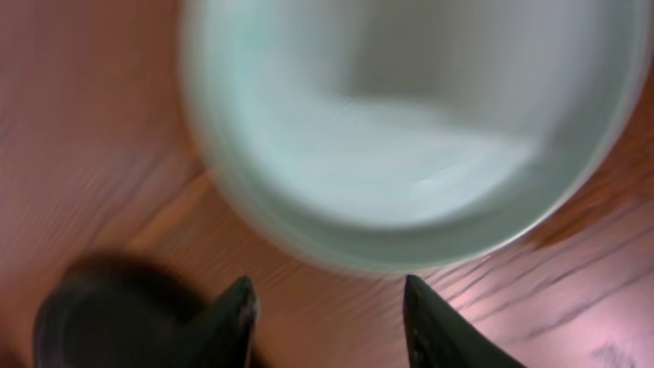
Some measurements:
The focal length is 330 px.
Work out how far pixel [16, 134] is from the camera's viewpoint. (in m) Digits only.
0.329
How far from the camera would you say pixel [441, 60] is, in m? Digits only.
0.147
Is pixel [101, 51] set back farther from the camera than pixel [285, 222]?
yep
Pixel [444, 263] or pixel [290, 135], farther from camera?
pixel [290, 135]
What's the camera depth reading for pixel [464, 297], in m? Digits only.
0.167
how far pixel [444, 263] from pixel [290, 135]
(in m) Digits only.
0.104
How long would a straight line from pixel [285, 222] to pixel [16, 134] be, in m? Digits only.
0.326
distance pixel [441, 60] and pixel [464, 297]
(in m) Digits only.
0.116
